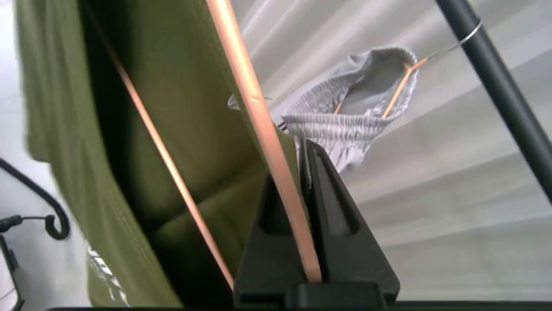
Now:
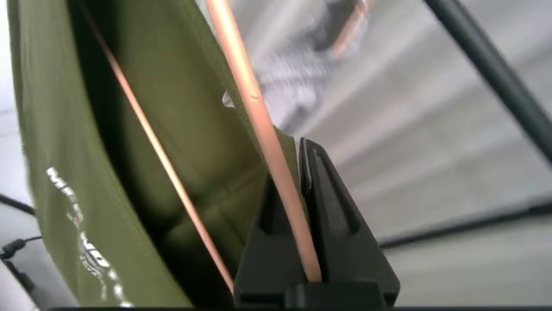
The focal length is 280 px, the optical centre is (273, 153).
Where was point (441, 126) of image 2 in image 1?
[459, 193]
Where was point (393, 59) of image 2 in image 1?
[422, 117]
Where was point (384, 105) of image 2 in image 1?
[404, 160]
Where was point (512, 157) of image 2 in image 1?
[530, 241]
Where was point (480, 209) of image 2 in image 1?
[487, 288]
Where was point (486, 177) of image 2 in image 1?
[498, 256]
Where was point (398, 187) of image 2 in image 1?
[403, 246]
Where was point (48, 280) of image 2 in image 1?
[32, 262]
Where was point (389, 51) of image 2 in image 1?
[419, 109]
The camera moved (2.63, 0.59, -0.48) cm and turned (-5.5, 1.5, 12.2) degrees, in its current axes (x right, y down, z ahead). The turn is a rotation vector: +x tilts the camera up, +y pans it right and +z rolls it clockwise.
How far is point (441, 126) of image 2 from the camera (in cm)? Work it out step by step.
Same point in image 1: (459, 193)
Lens distortion: small
Corrected for the turn = (459, 193) rotated by (5.5, -1.5, -12.2) degrees = (450, 127)
Parallax in x = 450 - 441 = 9 px, too small to triangulate
Estimated depth ≈ 87.6 cm
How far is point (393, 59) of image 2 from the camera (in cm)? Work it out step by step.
Same point in image 1: (422, 117)
Lens distortion: small
Corrected for the turn = (422, 117) rotated by (5.5, -1.5, -12.2) degrees = (402, 60)
Parallax in x = 402 - 393 = 9 px, too small to triangulate
Estimated depth ≈ 90.6 cm
